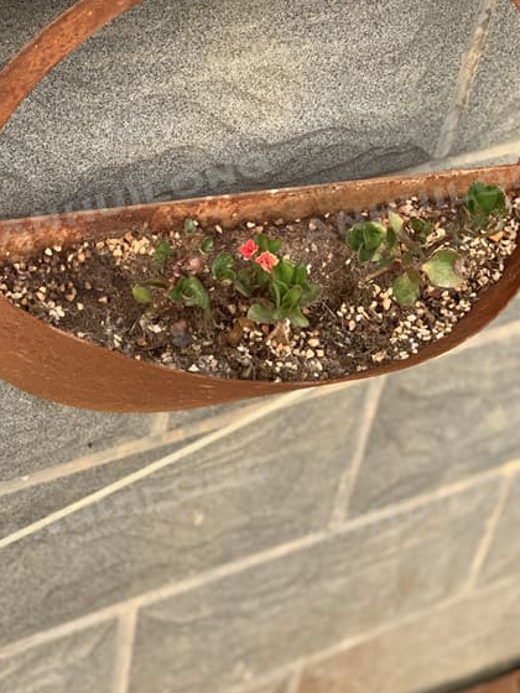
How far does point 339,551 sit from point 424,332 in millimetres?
615

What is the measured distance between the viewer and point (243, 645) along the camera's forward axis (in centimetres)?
168

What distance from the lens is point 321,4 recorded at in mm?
1018

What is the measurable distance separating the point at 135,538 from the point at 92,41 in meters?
0.67

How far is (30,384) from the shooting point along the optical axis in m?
1.01

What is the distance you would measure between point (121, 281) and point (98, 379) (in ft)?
0.34

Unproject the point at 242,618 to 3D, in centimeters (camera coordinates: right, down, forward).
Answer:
(-3, 38, 163)

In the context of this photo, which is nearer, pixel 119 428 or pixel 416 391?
pixel 119 428

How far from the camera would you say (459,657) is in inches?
80.0

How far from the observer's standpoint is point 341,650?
1.82 meters

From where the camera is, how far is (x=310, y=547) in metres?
1.60

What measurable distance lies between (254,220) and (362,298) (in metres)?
0.13

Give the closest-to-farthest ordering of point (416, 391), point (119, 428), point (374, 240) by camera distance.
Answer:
point (374, 240), point (119, 428), point (416, 391)

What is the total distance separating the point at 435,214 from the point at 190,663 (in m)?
0.80

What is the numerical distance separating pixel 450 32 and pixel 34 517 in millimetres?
674

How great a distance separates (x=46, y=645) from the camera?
143 centimetres

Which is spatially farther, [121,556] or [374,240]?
[121,556]

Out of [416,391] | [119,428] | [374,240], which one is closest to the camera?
[374,240]

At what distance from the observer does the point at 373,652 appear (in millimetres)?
1881

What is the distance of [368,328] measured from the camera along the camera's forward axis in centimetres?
111

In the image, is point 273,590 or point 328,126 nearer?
point 328,126

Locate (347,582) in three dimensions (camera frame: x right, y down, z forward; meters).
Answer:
(0.13, 0.34, 1.71)

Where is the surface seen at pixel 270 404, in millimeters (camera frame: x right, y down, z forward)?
(12, 68, 1370)
